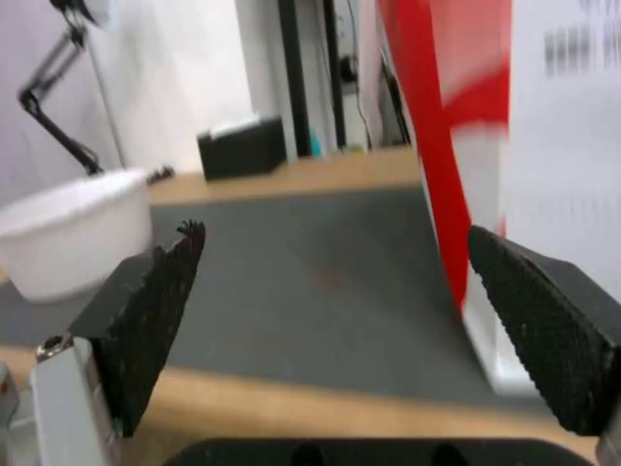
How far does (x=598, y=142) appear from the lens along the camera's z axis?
0.581ft

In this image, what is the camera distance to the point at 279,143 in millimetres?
856

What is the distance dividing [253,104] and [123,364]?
91.3 cm

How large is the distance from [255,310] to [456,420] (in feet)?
0.724

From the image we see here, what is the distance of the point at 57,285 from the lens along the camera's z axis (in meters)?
0.448

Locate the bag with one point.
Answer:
[453, 162]

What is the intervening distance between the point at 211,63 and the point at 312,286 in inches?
28.54

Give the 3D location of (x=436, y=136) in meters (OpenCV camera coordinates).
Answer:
(0.088, -0.050, 0.221)

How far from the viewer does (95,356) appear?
7.2cm

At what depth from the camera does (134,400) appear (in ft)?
0.261

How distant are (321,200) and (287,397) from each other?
0.361 meters

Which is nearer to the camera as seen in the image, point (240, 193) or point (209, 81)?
point (240, 193)

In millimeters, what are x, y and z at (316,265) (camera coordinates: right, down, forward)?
(6, 33, 416)

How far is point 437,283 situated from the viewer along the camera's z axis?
34.4cm

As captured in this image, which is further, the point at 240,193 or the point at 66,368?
the point at 240,193

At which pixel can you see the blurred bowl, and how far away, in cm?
(71, 229), 42.4 cm

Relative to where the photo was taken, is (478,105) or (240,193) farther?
(240,193)

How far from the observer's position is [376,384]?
26.0 cm

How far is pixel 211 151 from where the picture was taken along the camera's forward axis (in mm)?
830
